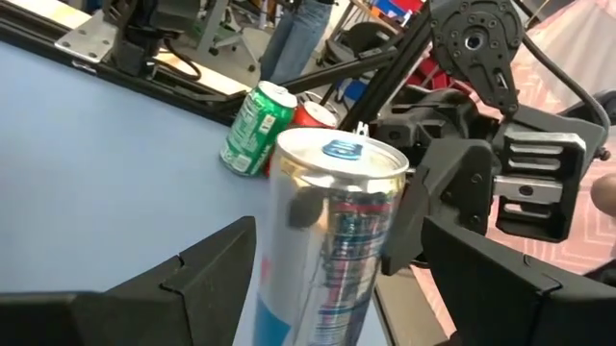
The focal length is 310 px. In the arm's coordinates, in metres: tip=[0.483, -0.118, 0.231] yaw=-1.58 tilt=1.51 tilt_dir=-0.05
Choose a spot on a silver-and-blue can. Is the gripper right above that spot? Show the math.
Silver-and-blue can: at (331, 231)
Spot straight below the gripper: (340, 230)
Gap right in the image ≈ -0.005 m
Gap up in the image ≈ -0.007 m
Image right, in the arm's axes = (cos(yaw), sin(yaw)) = (cos(-1.58), sin(-1.58)) = (-0.009, -1.000)
Image up, in the arm's axes = (-sin(yaw), cos(yaw)) = (1.000, -0.009)
Move = gap right * image right + gap up * image up = -0.005 * (-0.009, -1.000) + (-0.007) * (1.000, -0.009) = (-0.007, 0.005) m
Goal = tip + move = (0.483, -0.118) + (-0.007, 0.005) = (0.476, -0.113) m
Distance to move = sqrt((-0.007)^2 + 0.005^2) = 0.009 m
Lined up (within 0.02 m)? 0.009 < 0.02, so yes
